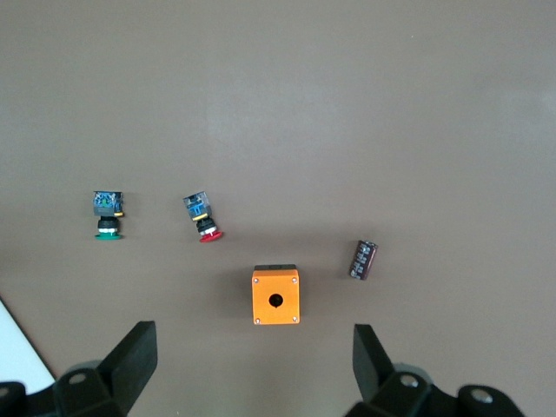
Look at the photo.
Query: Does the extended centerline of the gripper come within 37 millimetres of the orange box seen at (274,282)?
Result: nope
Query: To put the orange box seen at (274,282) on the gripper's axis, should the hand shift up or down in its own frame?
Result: down
